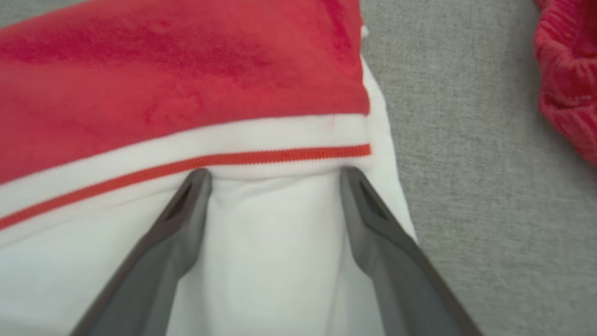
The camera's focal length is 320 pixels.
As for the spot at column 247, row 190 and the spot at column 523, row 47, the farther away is the spot at column 523, row 47.
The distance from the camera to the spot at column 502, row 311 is 11 cm.
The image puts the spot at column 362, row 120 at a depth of 11 cm.
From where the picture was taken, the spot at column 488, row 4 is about 14 cm away.
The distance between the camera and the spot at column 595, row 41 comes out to 12 cm.
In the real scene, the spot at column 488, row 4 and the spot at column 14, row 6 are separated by 20 cm, point to point.
